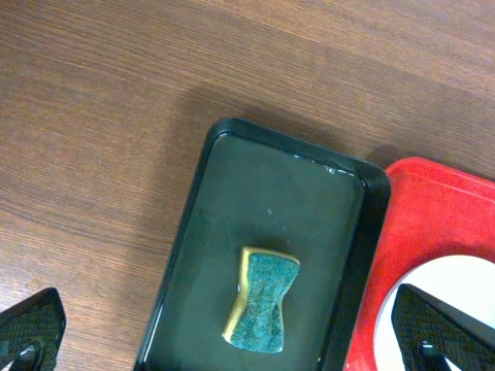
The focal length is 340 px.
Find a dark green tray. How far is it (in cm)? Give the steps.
Location: (286, 197)
Edge pixels: (176, 241), (360, 300)
Apparent span = √((360 - 176)² + (300 - 241)²) = 193 px
True span ≈ 18.9 cm
Depth = focal length · true span / apparent span = 340 · 18.9 / 193 = 33.3 cm
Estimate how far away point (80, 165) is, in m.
0.332
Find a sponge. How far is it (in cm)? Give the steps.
Location: (269, 267)
Edge pixels: (250, 350), (272, 251)
Apparent span = √((272 - 250)² + (350 - 251)²) = 101 px
True span ≈ 9.4 cm
Depth = focal length · true span / apparent span = 340 · 9.4 / 101 = 31.6 cm
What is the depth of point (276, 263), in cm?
31.8
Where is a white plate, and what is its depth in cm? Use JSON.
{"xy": [460, 278], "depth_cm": 36.9}
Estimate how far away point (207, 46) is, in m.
0.357
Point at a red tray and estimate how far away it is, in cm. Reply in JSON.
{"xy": [455, 214], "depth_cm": 37.5}
